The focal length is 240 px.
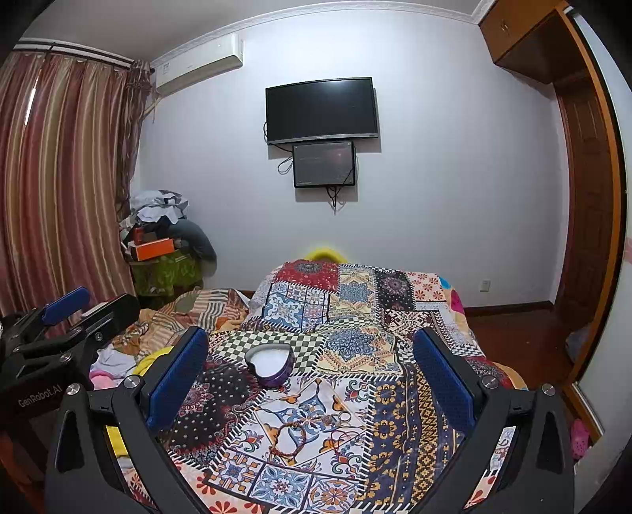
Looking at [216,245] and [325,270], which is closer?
[325,270]

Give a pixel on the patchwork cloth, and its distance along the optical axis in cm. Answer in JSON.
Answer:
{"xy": [395, 415], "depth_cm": 33.2}

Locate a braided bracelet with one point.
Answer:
(288, 441)

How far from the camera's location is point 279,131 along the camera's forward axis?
1447mm

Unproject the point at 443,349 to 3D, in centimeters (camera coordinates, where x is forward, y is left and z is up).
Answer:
(9.2, -6.0, -3.9)

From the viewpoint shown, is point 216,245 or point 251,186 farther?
point 216,245

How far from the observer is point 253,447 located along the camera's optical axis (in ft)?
0.907

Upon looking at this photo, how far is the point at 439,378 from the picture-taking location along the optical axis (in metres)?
0.085

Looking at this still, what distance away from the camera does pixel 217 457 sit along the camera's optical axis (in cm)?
24.8

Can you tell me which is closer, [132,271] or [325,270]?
[325,270]

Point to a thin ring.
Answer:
(343,417)

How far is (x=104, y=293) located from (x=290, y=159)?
1.687 meters

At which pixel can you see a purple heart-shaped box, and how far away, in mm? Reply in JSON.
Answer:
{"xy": [271, 364], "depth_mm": 456}

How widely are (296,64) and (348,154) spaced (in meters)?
0.823

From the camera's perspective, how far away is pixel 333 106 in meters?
1.334

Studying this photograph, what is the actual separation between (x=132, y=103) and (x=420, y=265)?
2.772 m

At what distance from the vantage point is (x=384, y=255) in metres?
1.610

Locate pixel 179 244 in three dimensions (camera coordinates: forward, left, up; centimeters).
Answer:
(156.8, 91.3, 12.1)

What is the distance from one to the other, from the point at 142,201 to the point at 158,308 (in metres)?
0.817

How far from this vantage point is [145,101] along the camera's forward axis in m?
1.564

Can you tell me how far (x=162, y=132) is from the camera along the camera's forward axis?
166.1cm
